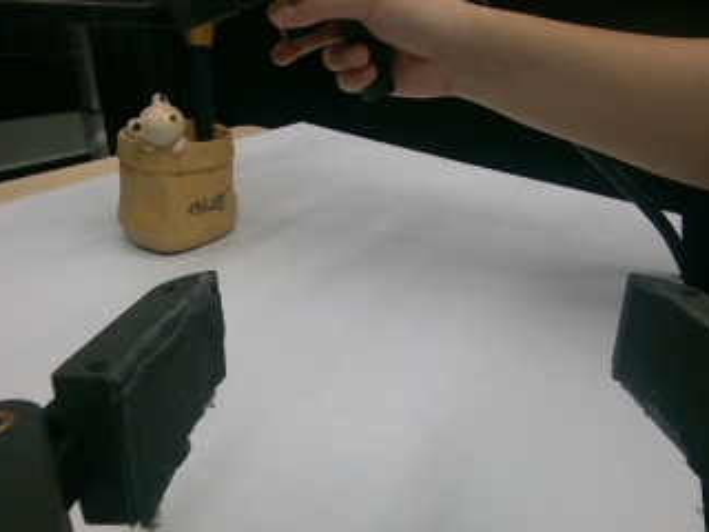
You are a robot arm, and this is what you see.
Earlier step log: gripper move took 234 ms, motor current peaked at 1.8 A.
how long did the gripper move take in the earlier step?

The gripper move took 234 ms.

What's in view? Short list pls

tan pot with animal figure, person's arm and hand, white tabletop, black gripper jaws, dark cable

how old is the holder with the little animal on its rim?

Can't tell its age from a photo.

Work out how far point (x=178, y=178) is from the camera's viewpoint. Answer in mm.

about 327 millimetres

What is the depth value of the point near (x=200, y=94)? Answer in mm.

about 337 millimetres

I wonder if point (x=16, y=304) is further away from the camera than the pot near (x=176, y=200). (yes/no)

no

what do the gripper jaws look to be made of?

They look like dark plastic, with rough, worn edges.

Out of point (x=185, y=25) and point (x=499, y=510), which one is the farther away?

point (x=185, y=25)

